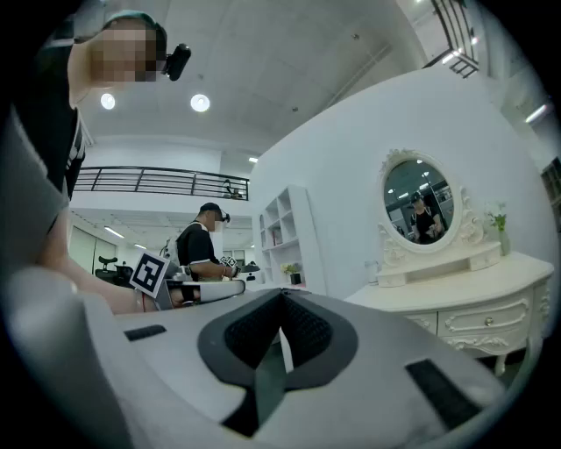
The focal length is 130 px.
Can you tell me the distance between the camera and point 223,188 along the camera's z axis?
142.61 inches

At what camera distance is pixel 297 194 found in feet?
5.01

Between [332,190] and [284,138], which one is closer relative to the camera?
[332,190]

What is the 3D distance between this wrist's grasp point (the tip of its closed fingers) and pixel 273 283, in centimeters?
189.1

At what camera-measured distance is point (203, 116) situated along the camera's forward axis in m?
3.24

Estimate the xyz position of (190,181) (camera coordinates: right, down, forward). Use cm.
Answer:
(-246.8, -108.7, 308.8)

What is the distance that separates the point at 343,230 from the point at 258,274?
1.70m

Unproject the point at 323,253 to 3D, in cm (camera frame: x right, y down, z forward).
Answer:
(43.9, 34.8, 134.8)

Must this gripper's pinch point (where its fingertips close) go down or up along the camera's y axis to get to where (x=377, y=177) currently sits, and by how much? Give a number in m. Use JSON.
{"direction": "up", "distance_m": 0.378}

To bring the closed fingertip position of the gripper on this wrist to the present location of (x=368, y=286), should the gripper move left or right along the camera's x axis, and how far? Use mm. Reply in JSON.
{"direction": "right", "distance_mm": 640}

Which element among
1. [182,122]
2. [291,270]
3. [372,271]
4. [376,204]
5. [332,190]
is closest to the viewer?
[372,271]

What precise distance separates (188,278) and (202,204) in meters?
3.34

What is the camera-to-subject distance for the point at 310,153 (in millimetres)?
1585

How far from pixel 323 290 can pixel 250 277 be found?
140.1 cm

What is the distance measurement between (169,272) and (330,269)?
1.33 meters

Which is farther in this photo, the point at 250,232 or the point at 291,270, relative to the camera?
the point at 250,232

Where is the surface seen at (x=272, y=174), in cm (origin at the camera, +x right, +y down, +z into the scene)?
(-18.9, -92.8, 251.1)

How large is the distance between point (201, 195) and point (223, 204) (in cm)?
68.2

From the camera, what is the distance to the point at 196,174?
322.5 cm

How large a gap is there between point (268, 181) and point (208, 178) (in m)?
2.06

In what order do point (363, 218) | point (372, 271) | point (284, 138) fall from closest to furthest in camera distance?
point (372, 271) < point (363, 218) < point (284, 138)

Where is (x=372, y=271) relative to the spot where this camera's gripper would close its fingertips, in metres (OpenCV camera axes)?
(0.655, 0.305, 0.691)

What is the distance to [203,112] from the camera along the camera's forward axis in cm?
313.5

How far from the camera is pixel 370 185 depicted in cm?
94.3

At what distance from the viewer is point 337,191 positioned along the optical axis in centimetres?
123.6

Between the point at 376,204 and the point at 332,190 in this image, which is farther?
the point at 332,190

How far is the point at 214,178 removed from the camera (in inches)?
139.63
